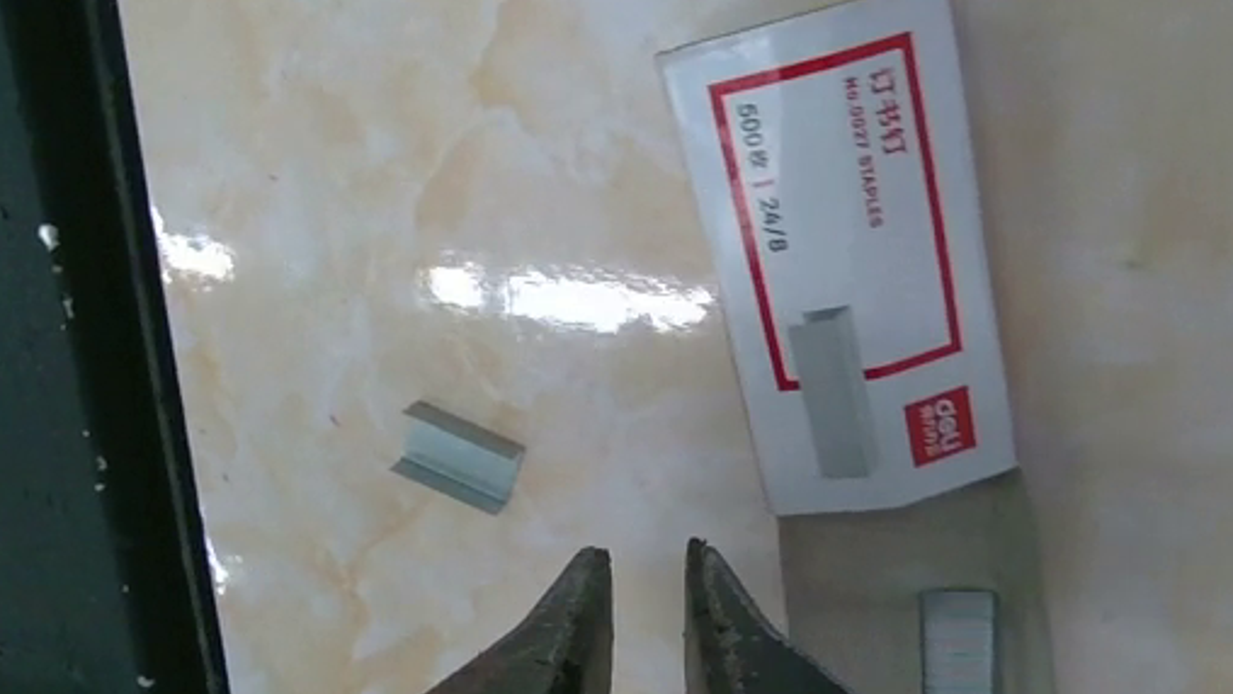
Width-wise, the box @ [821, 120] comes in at 3.5 centimetres.
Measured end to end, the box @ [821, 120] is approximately 6.8 centimetres.
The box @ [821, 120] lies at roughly 11.7 centimetres from the camera.
